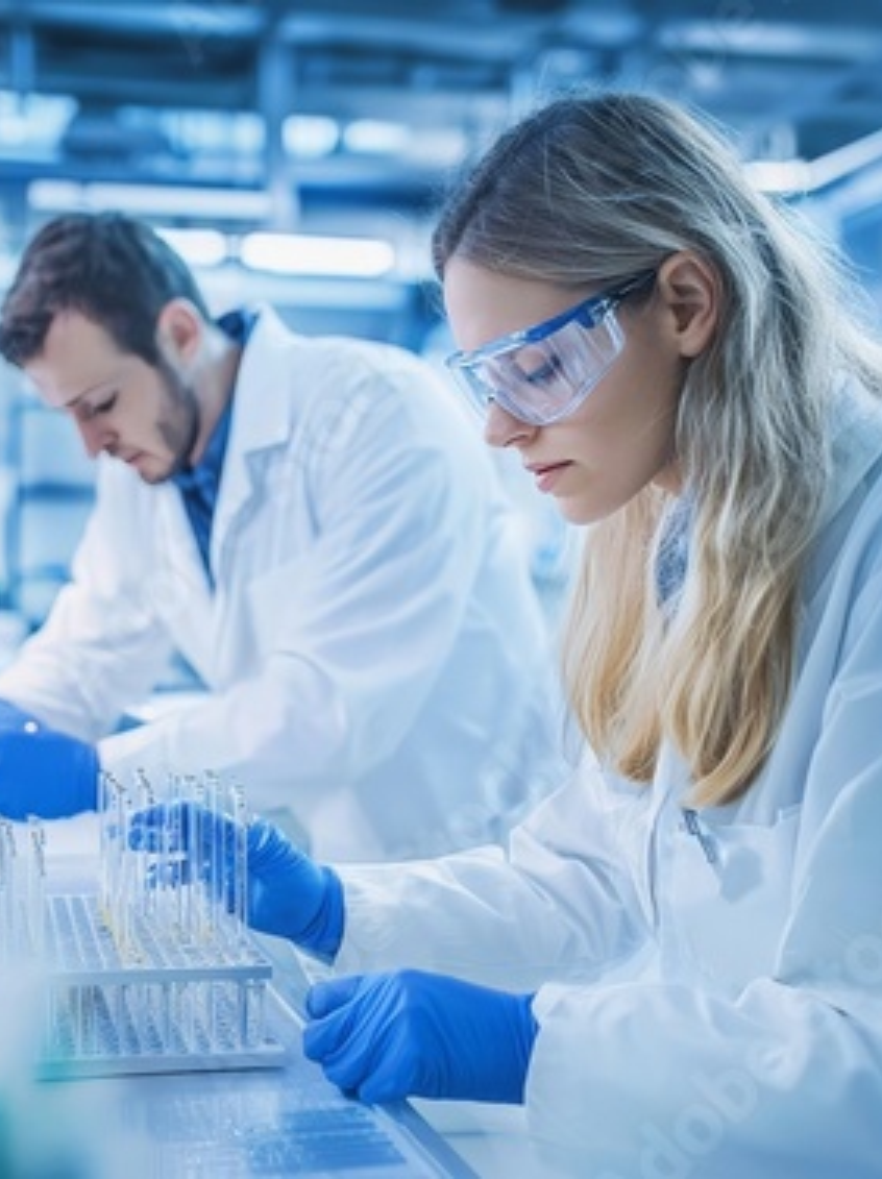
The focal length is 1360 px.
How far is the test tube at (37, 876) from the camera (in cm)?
139.8
